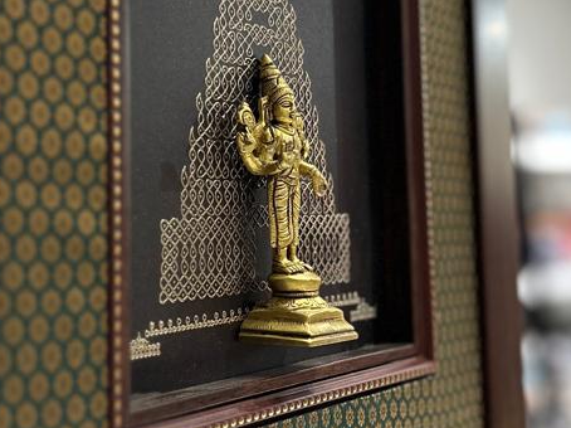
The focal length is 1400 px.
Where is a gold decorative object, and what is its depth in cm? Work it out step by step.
Pixel: (284, 176)
Edges: (264, 53), (303, 344)
Span in pixels = √((303 − 264)² + (344 − 53)²) = 294 px
Physical span ≈ 9.5 cm
Depth = focal length × physical span / span in pixels = 1400 × 9.5 / 294 = 45.2 cm
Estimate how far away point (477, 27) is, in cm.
55.9
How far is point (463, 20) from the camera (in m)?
0.558
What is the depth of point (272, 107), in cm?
45.8
